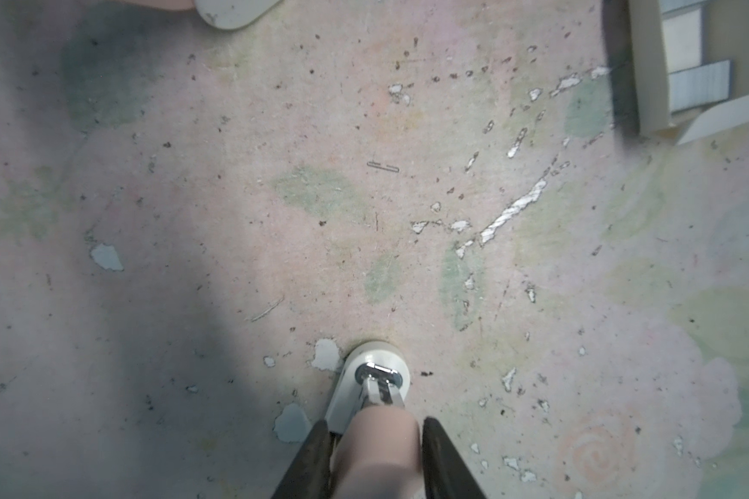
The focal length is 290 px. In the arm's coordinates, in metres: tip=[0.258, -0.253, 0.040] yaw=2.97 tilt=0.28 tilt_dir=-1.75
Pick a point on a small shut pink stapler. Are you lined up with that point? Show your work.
Small shut pink stapler: at (377, 371)
Spot straight below the gripper: (371, 432)
Gap right in the image ≈ 0.002 m
Gap up in the image ≈ 0.003 m
Image right, in the arm's axes = (cos(yaw), sin(yaw)) = (cos(2.97), sin(2.97)) = (-0.985, 0.171)
Image up, in the arm's axes = (-sin(yaw), cos(yaw)) = (-0.171, -0.985)
Move = gap right × image right + gap up × image up = 0.002 × (-0.985, 0.171) + 0.003 × (-0.171, -0.985) = (-0.002, -0.003) m
Goal = tip + move = (0.258, -0.253) + (-0.002, -0.003) = (0.256, -0.256) m
Length of the move = √((-0.002)² + (-0.003)²) = 0.004 m
Lined up (within 0.02 m)? 0.004 < 0.02, so yes
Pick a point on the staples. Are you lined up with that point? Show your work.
Staples: at (698, 84)
Spot straight below the gripper: (371, 432)
Gap right in the image ≈ 0.118 m
Gap up in the image ≈ 0.107 m
Image right, in the arm's axes = (cos(yaw), sin(yaw)) = (cos(2.97), sin(2.97)) = (-0.985, 0.171)
Image up, in the arm's axes = (-sin(yaw), cos(yaw)) = (-0.171, -0.985)
Move = gap right × image right + gap up × image up = 0.118 × (-0.985, 0.171) + 0.107 × (-0.171, -0.985) = (-0.135, -0.085) m
Goal = tip + move = (0.258, -0.253) + (-0.135, -0.085) = (0.123, -0.338) m
Length of the move = √((-0.135)² + (-0.085)²) = 0.160 m
Lined up (within 0.02 m)? 0.160 ≥ 0.02, so no
